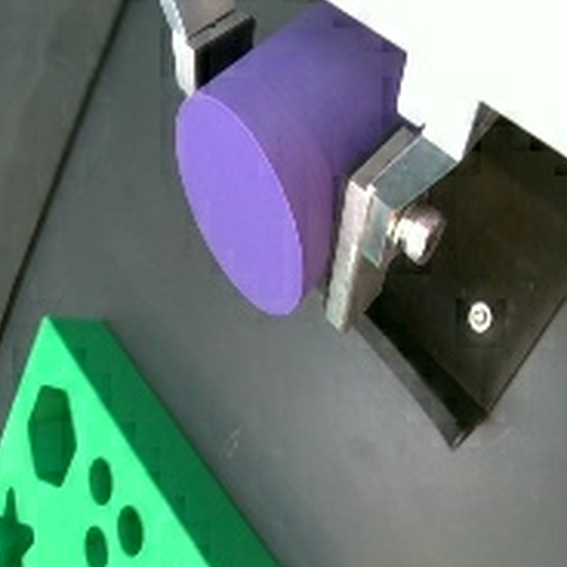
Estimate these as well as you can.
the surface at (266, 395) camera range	11 in.
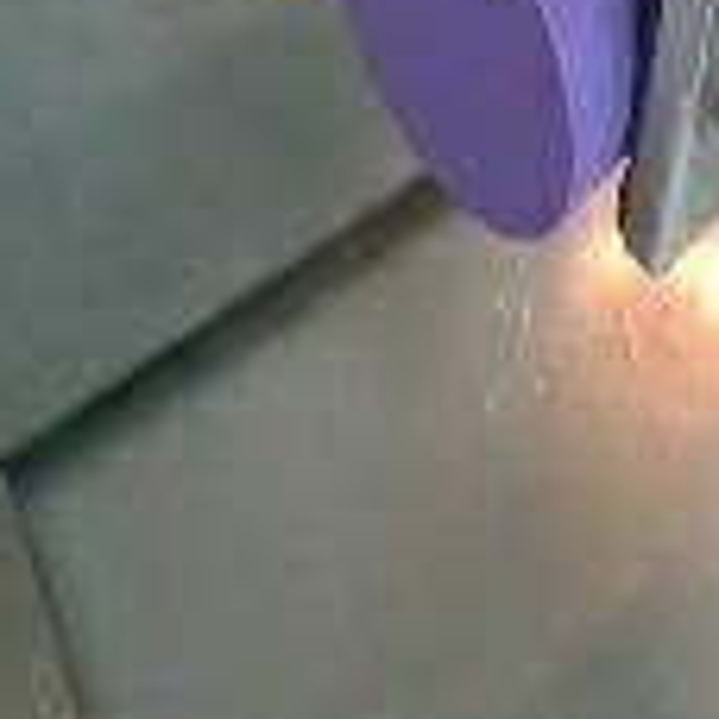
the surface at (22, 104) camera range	10 in.
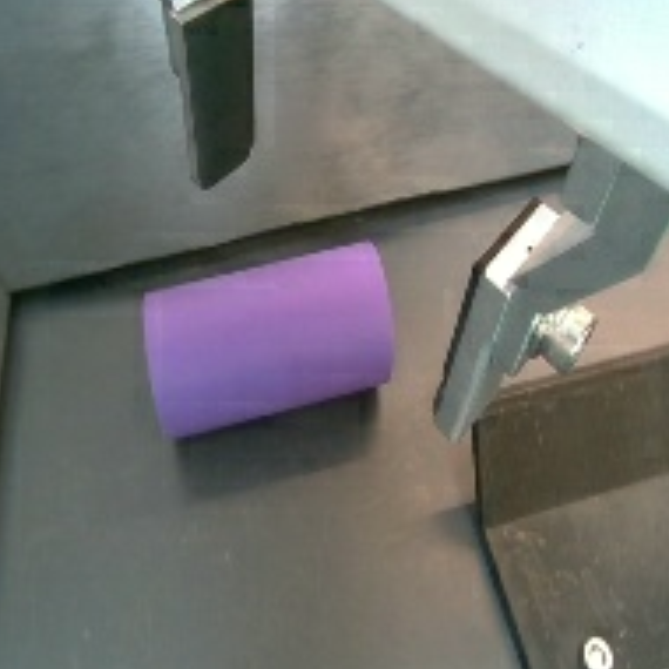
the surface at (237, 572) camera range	9 in.
